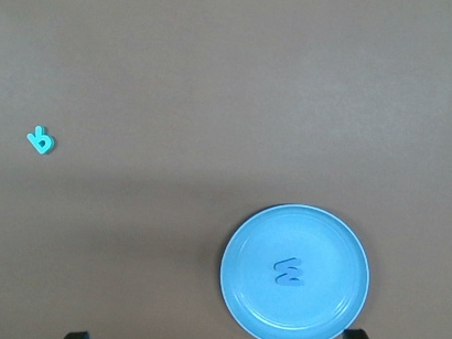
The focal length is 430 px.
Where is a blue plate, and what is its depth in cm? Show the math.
Pixel: (293, 262)
Edges: (243, 327), (345, 225)
Size in the image = sqrt((345 - 243)**2 + (327 - 225)**2) = 144 px
Real size ~ 19.7 cm
Depth = focal length * real size / size in the image = 430 * 19.7 / 144 = 58.8 cm
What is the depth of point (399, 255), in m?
0.580
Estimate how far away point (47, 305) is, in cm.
62.1
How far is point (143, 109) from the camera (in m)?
0.584
